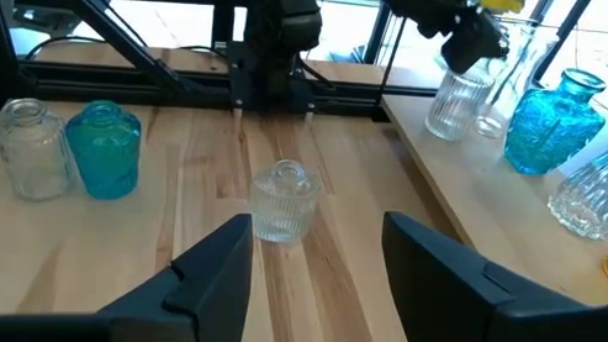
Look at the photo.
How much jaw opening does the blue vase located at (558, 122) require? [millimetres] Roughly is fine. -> 91
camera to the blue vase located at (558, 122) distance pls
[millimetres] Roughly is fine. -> 453
